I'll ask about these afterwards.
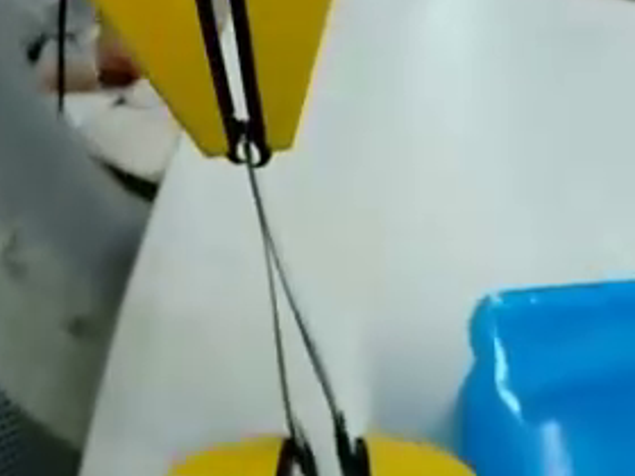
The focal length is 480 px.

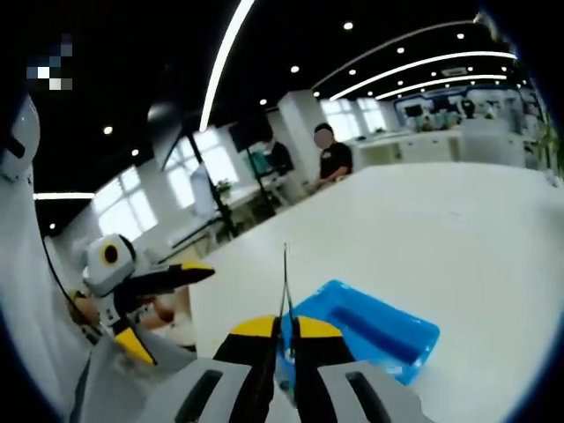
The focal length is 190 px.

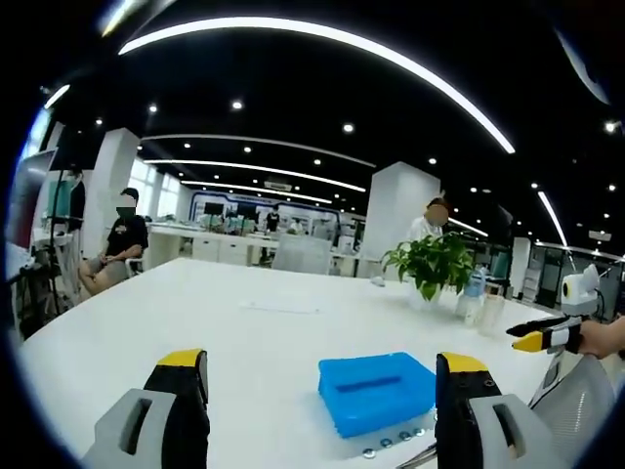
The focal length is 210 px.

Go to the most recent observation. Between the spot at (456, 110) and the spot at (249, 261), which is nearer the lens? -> spot at (456, 110)
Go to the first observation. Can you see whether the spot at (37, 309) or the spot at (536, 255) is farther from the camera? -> spot at (536, 255)
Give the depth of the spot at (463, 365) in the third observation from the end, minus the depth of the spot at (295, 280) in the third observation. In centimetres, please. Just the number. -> -80.3
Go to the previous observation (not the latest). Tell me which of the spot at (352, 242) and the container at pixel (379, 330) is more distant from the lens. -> spot at (352, 242)
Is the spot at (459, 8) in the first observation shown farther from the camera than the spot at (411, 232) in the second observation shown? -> Yep
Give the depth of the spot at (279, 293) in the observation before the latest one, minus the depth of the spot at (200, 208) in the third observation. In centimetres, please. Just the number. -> -462.3
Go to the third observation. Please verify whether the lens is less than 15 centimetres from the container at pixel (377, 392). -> Nope
